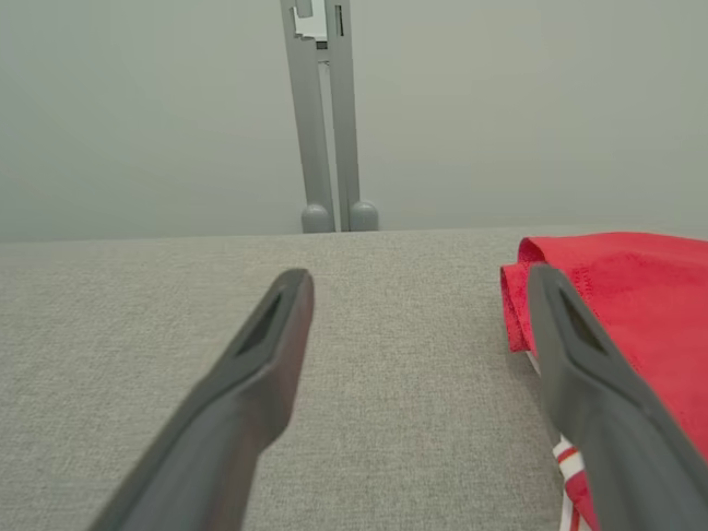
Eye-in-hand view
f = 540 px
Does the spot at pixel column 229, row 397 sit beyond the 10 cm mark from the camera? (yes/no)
No.

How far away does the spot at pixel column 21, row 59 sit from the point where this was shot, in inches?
Roughly 26.8 in.

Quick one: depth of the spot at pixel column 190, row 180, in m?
Roughly 0.769 m.

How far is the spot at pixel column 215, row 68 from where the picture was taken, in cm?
Roughly 68.2 cm.

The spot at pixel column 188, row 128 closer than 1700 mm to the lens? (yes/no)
Yes.

